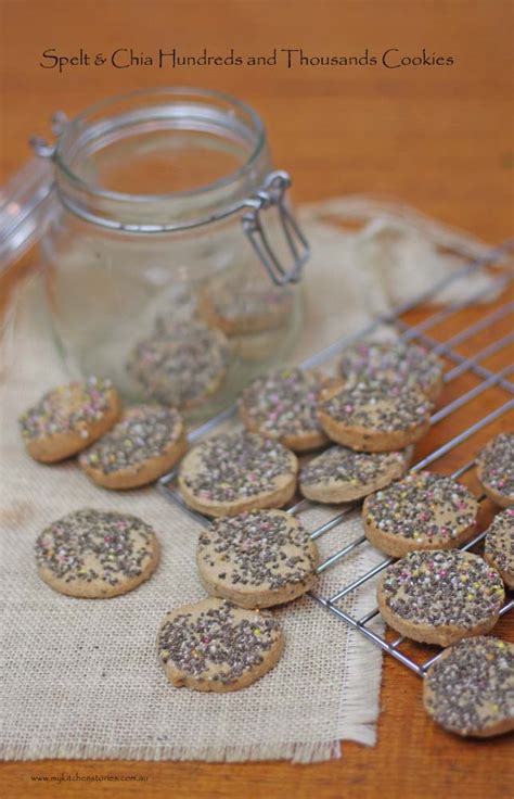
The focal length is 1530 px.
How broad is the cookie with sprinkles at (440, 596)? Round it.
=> ~5 centimeters.
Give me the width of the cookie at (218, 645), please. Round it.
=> ~5 centimeters.
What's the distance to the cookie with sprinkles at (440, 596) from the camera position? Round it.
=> ~56 centimeters.
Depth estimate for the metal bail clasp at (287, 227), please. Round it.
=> ~71 centimeters.
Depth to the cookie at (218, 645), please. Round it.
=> ~56 centimeters.
